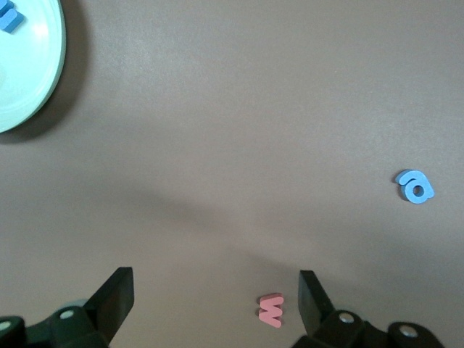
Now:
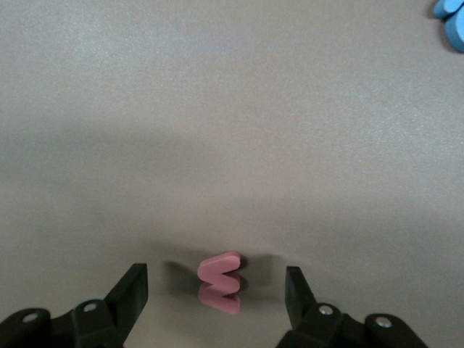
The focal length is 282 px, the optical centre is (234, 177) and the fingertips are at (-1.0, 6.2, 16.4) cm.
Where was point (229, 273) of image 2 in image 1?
[277, 306]
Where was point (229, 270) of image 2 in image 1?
[277, 304]
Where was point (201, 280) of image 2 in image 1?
[259, 307]
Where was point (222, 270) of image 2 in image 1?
[273, 304]
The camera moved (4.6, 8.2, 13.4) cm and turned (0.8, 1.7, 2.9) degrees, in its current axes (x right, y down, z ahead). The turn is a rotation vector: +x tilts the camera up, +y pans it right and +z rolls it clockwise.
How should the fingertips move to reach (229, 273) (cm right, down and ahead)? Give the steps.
Same point in image 1: (277, 306)
Lens distortion: small
Corrected for the turn = (277, 306) rotated by (-0.8, -1.7, -2.9) degrees = (275, 308)
Shift in x = 275 - 229 = 46 px
Pixels from centre = 275 - 234 = 41 px
Depth = (focal length * move right - pixels from centre * move ahead) / shift = (282 * 4.6 - 41 * 13.4) / 46 = (1297.2 - 549.4) / 46 = 747.8 / 46 = 16.3 cm
Right of the camera = (x - centre x) * depth / focal length = (229 - 234) * 16.3 / 282 = -0.3 cm
Down from the camera = (y - centre y) * depth / focal length = (273 - 177) * 16.3 / 282 = 5.5 cm
Offset = (right, down, depth) - fingertips = (-0.3, 5.5, 16.3) - (-1.0, 6.2, 16.4) = (0.7, -0.7, -0.1) cm
Between the fingers? yes
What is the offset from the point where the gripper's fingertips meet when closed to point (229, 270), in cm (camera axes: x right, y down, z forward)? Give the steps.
Same point in image 1: (277, 304)
Lens distortion: small
Corrected for the turn = (277, 304) rotated by (-0.8, -1.7, -2.9) degrees = (275, 306)
Shift in x = 275 - 229 = 46 px
Pixels from centre = 275 - 234 = 41 px
Depth = (focal length * move right - pixels from centre * move ahead) / shift = (282 * 4.6 - 41 * 13.4) / 46 = (1297.2 - 549.4) / 46 = 747.8 / 46 = 16.3 cm
Right of the camera = (x - centre x) * depth / focal length = (229 - 234) * 16.3 / 282 = -0.3 cm
Down from the camera = (y - centre y) * depth / focal length = (270 - 177) * 16.3 / 282 = 5.4 cm
Offset = (right, down, depth) - fingertips = (-0.3, 5.4, 16.3) - (-1.0, 6.2, 16.4) = (0.7, -0.8, -0.1) cm
Between the fingers? yes
